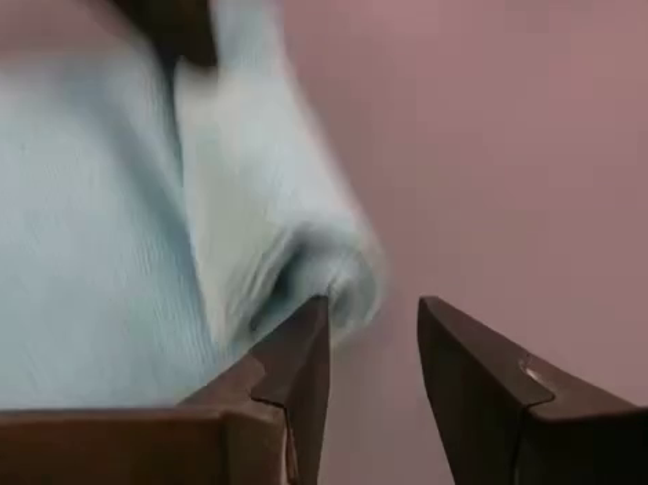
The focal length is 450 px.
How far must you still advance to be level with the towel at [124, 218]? Around 0.065 metres
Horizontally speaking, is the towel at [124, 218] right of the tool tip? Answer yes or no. No
